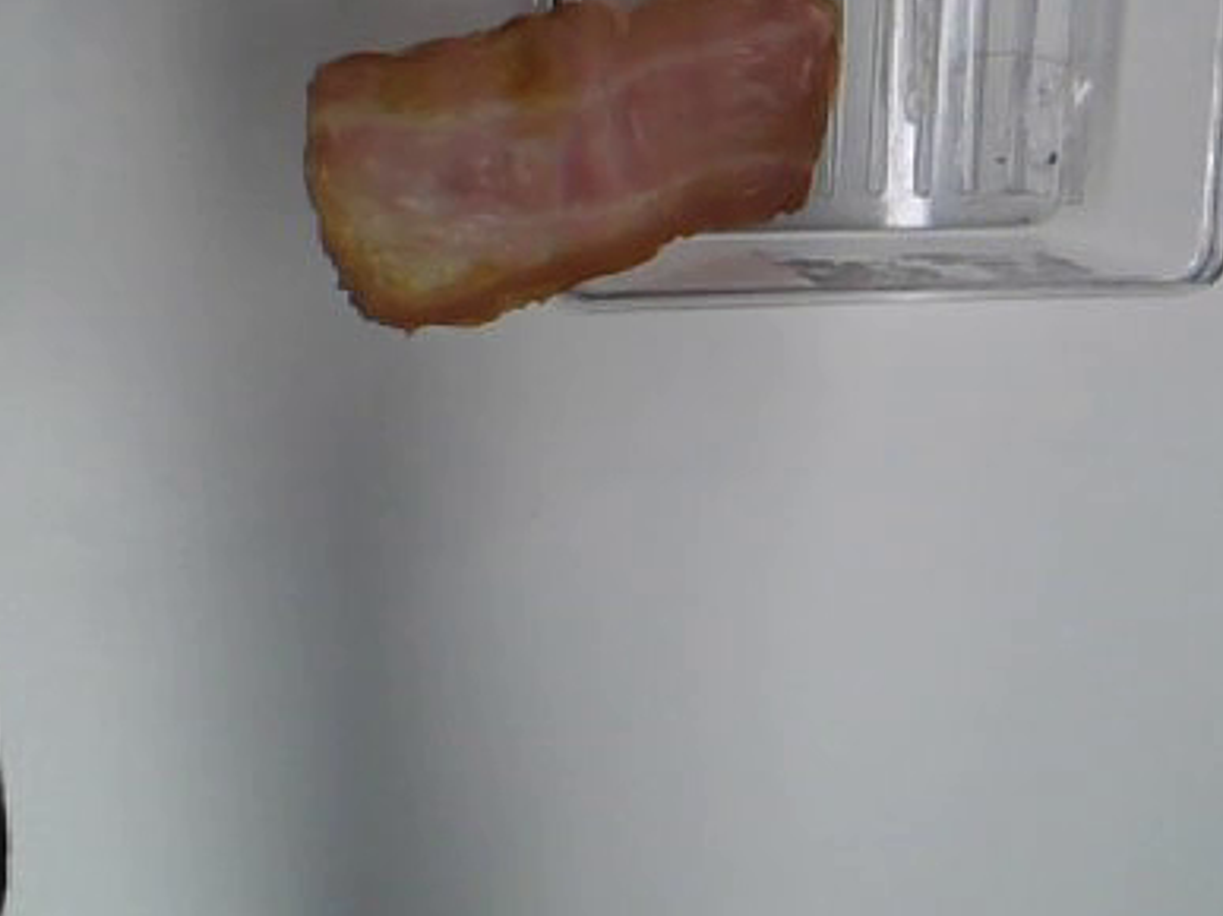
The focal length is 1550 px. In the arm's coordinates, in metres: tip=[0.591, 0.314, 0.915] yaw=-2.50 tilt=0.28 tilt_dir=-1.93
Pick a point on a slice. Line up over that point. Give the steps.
Slice: at (500, 165)
Spot straight below the gripper: (376, 307)
Error right in the picture ≈ 0.012 m
Error up in the picture ≈ 0.033 m
Picture right, in the arm's axes = (cos(yaw), sin(yaw)) = (cos(-2.50), sin(-2.50)) = (-0.801, -0.598)
Picture up, in the arm's axes = (-sin(yaw), cos(yaw)) = (0.598, -0.801)
Move = error right * picture right + error up * picture up = 0.012 * (-0.801, -0.598) + 0.033 * (0.598, -0.801) = (0.010, -0.034) m
Target = tip + move = (0.591, 0.314) + (0.010, -0.034) = (0.601, 0.280) m
Length of the move = sqrt(0.010^2 + (-0.034)^2) = 0.035 m
Lined up before the move (within 0.02 m)? 0.035 >= 0.02, so no
